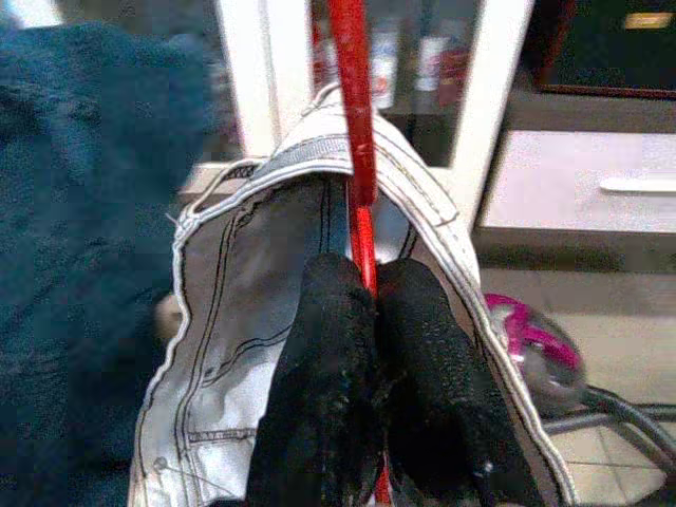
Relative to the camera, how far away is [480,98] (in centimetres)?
64.1

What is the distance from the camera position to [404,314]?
71 mm

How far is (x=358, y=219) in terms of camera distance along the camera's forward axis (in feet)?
0.304

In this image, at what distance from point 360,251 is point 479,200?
0.733 m

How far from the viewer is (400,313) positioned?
0.237ft

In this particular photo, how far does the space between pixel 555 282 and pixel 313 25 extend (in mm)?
725

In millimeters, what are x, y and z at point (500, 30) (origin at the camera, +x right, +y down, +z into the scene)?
(218, -294, 574)

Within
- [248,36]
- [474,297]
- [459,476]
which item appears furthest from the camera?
[248,36]

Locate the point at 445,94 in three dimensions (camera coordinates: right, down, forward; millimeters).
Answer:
(177, -255, 708)

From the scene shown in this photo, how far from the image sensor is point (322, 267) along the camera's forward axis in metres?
0.083

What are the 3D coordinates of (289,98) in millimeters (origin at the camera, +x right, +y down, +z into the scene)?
(-75, -232, 662)

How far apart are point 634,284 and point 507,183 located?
44.5 cm

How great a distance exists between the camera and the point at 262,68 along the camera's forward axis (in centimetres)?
63.1

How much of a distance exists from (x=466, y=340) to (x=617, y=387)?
35.43 inches

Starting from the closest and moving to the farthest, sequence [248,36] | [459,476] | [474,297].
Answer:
[459,476] < [474,297] < [248,36]

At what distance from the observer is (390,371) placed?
0.067 m

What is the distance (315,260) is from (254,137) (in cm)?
65.9

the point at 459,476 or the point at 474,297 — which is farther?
the point at 474,297

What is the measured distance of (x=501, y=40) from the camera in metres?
0.583

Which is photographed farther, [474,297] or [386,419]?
[474,297]

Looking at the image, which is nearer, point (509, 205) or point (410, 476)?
point (410, 476)

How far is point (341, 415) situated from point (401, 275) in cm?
3.4

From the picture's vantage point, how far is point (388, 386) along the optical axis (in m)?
0.065
